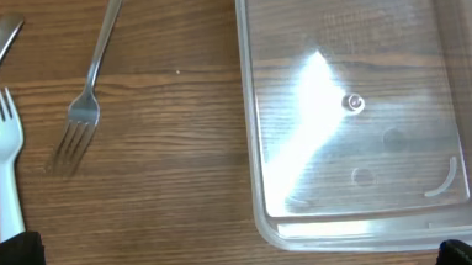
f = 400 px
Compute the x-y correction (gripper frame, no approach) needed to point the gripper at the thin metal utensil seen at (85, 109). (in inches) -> Move the gripper 4.7 inches left and 2.5 inches down.
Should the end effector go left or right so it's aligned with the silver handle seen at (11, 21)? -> I'm going with left.
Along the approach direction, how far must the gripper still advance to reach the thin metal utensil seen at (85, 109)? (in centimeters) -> 20.8 centimeters ahead.
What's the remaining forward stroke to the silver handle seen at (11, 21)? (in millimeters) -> Close to 252 millimeters.
